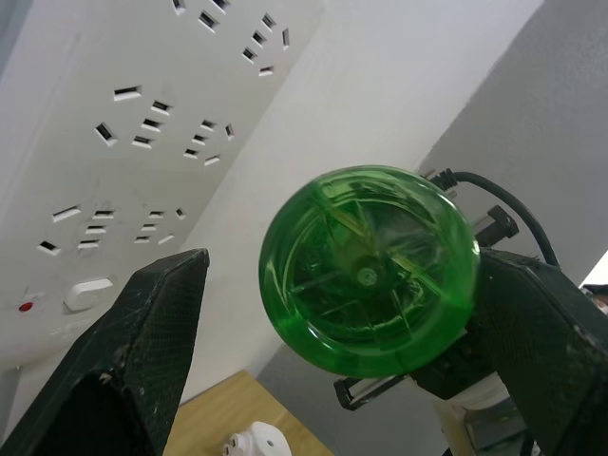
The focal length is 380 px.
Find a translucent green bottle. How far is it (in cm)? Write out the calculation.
Pixel: (370, 256)
Edge pixels: (259, 271), (476, 271)
Size in pixels = 476 - 259 = 217 px
Physical size ≈ 5.4 cm
Depth = focal length · physical size / size in pixels = 380 · 5.4 / 217 = 9.5 cm
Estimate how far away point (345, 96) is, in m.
0.279
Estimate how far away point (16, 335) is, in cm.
13.3
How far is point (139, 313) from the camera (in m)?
0.066
